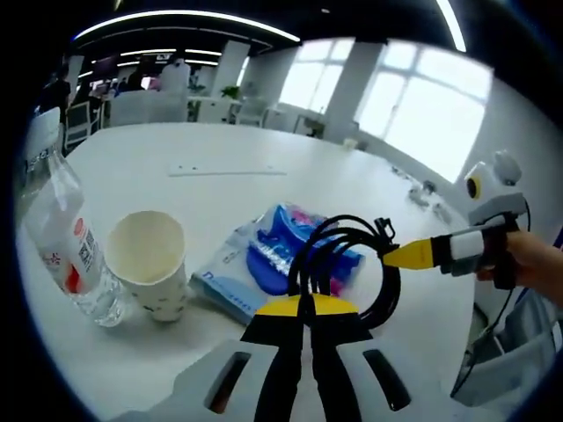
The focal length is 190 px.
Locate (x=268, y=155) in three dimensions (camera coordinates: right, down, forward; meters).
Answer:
(-0.101, -0.196, 0.568)

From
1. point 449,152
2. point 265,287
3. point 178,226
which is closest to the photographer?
point 178,226

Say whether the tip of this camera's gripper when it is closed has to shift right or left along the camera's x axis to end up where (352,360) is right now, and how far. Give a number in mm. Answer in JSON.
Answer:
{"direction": "right", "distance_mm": 20}

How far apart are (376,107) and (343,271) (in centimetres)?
272.7

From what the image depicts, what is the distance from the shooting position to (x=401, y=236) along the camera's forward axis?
0.408 metres

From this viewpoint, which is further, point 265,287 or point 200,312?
point 265,287

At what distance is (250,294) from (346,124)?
1545 millimetres

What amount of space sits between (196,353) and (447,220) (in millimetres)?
1021

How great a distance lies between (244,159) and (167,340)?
18.12 inches

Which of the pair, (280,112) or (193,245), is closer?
(193,245)

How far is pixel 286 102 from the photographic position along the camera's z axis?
3557 mm

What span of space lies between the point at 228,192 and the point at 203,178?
7.3cm

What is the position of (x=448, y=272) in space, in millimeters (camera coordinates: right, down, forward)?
(140, 53, 130)

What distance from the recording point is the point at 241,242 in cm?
21.9

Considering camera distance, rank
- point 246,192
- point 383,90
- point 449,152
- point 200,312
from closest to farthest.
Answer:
1. point 200,312
2. point 246,192
3. point 449,152
4. point 383,90

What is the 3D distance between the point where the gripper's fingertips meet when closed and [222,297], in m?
0.071

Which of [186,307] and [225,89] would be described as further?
[225,89]

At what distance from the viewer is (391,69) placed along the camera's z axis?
179.4 centimetres

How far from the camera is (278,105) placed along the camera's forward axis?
350.1 centimetres

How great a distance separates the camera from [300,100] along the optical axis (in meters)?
3.261

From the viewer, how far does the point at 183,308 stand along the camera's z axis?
0.126 meters

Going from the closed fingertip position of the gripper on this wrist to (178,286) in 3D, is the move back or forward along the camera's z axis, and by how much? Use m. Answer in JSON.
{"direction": "back", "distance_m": 0.023}

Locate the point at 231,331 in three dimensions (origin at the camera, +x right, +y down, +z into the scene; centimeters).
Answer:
(-6.3, 10.5, 13.9)

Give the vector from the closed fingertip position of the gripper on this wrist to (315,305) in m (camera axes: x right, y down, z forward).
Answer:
(0.011, -0.003, -0.032)

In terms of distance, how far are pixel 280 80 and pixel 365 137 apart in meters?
2.755

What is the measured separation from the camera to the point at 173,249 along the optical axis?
4.93 inches

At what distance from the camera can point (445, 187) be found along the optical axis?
64.32 inches
